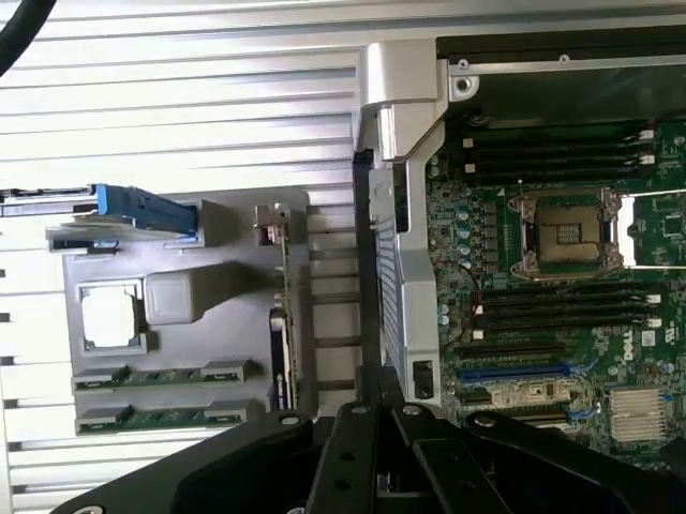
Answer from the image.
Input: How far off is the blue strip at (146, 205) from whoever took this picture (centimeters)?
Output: The blue strip at (146, 205) sits about 24.6 centimeters away.
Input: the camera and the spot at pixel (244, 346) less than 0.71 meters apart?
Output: Yep.
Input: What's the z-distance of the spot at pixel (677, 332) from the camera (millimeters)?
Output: The camera is 365 millimeters from the spot at pixel (677, 332).
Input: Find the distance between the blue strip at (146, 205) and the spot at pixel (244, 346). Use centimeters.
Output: roughly 16.6 centimeters
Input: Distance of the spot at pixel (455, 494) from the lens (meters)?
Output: 0.071 meters or so.
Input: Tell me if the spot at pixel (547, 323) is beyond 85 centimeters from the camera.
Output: Nope.
